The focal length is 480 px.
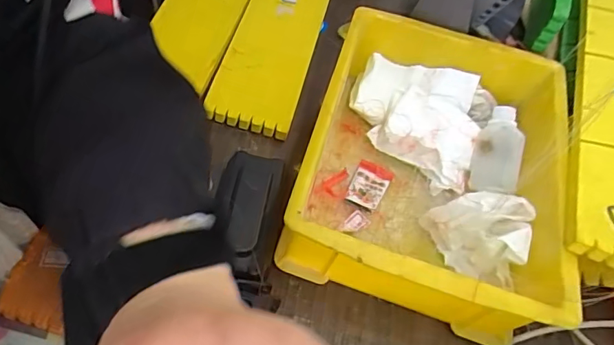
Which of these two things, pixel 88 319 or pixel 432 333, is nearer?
pixel 88 319

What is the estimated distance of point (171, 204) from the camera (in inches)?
8.55

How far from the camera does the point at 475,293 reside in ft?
0.983

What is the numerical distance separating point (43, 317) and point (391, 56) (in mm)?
370

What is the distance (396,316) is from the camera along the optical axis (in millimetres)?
365

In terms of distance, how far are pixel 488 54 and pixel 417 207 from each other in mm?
155

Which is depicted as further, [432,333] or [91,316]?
[432,333]

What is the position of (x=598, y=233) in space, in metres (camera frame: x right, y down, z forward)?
(0.176, 0.038, 0.332)

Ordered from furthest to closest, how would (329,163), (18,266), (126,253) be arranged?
(329,163), (18,266), (126,253)

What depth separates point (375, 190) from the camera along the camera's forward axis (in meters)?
0.410

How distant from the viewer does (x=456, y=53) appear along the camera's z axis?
0.460 m

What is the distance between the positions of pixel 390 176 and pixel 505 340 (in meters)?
0.148

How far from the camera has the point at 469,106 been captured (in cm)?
45.7

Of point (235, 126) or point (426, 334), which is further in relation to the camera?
point (235, 126)

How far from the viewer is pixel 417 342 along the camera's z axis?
0.357 m

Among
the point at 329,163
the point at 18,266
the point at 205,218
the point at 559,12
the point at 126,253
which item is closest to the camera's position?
the point at 126,253

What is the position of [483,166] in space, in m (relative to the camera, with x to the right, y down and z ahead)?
(0.141, -0.005, 0.429)

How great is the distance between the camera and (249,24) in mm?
490

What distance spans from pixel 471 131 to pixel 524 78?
69 millimetres

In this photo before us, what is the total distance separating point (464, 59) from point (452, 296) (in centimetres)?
24.2

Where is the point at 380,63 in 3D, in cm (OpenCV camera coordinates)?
(6.4, -10.1, 46.6)

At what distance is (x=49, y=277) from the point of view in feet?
0.993

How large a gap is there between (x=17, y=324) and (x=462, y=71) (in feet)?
1.366
